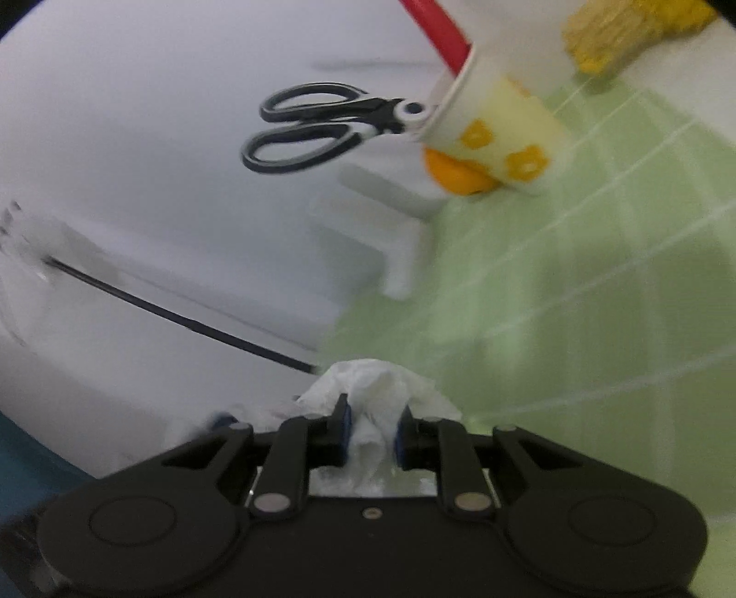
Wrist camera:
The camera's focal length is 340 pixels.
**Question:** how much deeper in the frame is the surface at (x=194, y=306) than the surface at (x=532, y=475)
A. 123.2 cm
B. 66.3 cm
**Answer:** B

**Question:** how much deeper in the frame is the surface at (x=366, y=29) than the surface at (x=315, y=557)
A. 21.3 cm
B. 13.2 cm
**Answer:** B

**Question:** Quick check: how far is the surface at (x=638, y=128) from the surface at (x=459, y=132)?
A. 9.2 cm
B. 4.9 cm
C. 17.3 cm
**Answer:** A

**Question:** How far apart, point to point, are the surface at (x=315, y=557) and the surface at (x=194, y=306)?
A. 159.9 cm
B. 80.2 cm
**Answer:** B

